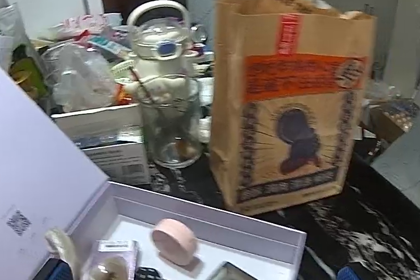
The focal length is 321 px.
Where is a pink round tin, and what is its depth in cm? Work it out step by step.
Position in the image: (176, 242)
Endpoints: (154, 227), (194, 253)
Span in pixels = √((194 - 154)² + (253 - 227)²) = 48 px
Actual span ≈ 4.6 cm
Depth = focal length · actual span / span in pixels = 321 · 4.6 / 48 = 30.8 cm
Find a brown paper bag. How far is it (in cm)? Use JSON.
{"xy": [289, 108], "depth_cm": 29.5}
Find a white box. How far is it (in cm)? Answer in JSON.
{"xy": [294, 242], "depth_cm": 29.7}
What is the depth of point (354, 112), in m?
0.316
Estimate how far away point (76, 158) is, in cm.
33.3
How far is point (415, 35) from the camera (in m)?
1.246
